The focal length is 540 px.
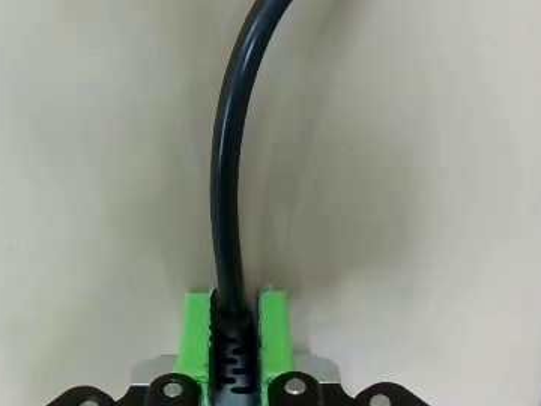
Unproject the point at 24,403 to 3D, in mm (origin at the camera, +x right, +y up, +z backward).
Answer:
(-81, -69, -161)

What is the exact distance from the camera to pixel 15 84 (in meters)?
0.125

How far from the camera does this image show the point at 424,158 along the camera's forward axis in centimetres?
15.3

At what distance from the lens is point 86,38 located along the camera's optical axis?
0.408 feet

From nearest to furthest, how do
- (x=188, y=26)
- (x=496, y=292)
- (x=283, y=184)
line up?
(x=188, y=26) < (x=283, y=184) < (x=496, y=292)

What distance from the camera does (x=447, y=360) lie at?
0.185 metres

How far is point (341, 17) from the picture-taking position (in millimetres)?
134

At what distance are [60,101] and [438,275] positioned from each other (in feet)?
0.410

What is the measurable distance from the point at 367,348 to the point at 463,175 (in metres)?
0.064

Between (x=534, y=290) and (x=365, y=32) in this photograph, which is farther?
(x=534, y=290)

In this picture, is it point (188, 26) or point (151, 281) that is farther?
point (151, 281)

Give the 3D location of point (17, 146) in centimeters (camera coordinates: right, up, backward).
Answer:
(-6.6, 1.4, -13.1)

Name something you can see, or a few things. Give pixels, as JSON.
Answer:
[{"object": "cable", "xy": [229, 152]}]

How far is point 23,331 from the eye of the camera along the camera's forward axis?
151mm

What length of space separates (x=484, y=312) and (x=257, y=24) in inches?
4.99

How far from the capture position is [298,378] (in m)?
0.107

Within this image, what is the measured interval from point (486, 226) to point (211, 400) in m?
0.102

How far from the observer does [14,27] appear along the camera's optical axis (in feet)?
0.392
